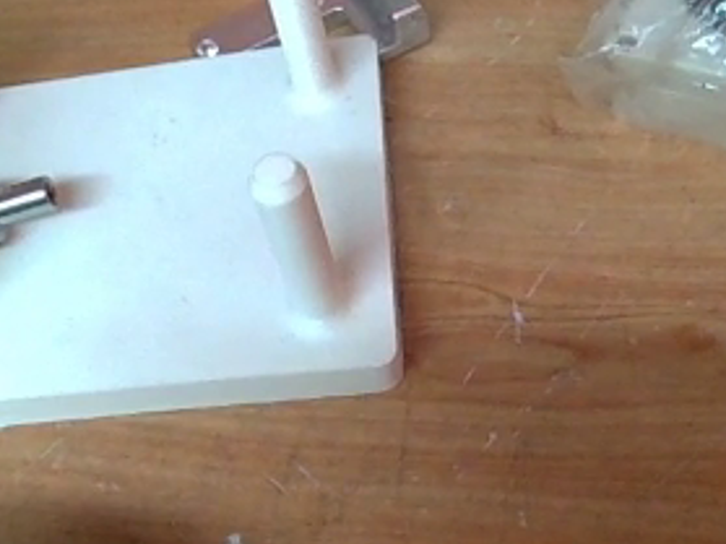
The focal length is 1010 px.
Camera distance of the white peg board seen at (x=173, y=269)?
[1] 1131 millimetres [2] 288 millimetres [3] 2242 millimetres [4] 571 millimetres
[2] 288 millimetres
Camera distance of pixel (x=623, y=532)?
[1] 380 millimetres [2] 247 millimetres
[2] 247 millimetres
Camera distance of pixel (x=620, y=97)?
[1] 295 millimetres [2] 178 millimetres
[1] 295 millimetres
Camera distance of pixel (x=323, y=9)?
[1] 593 millimetres [2] 346 millimetres [3] 1015 millimetres
[2] 346 millimetres
Camera distance of pixel (x=381, y=324)?
[1] 108 millimetres [2] 171 millimetres [3] 69 millimetres [4] 269 millimetres
[4] 269 millimetres
